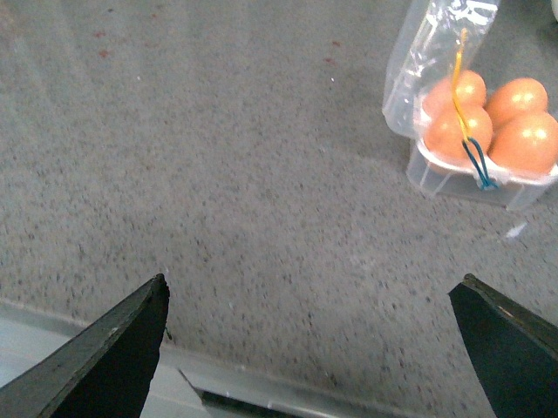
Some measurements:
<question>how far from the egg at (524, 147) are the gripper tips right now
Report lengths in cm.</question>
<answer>approx. 20.4 cm</answer>
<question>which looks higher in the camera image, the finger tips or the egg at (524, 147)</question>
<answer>the egg at (524, 147)</answer>
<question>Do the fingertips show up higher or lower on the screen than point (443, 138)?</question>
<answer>lower</answer>
